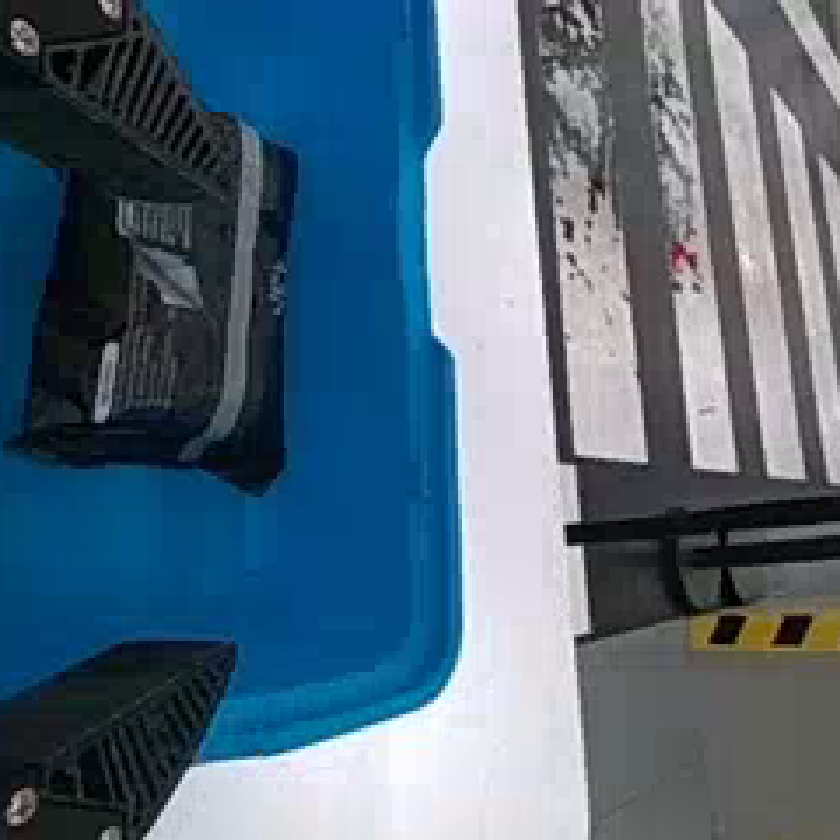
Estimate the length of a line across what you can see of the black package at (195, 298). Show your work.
Real size ≈ 7.1 cm
Edge pixels: (51, 277), (283, 312)
Apparent size = √((283 - 51)² + (312 - 277)²) = 235 px
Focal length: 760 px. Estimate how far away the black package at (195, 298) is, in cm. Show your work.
Depth = focal length × real size / apparent size = 760 × 7.1 / 235 = 23.0 cm
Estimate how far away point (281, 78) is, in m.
0.309
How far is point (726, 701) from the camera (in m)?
2.135
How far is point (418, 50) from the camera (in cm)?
28.9
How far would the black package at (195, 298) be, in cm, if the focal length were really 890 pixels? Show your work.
Depth = focal length × real size / apparent size = 890 × 7.1 / 235 = 26.9 cm
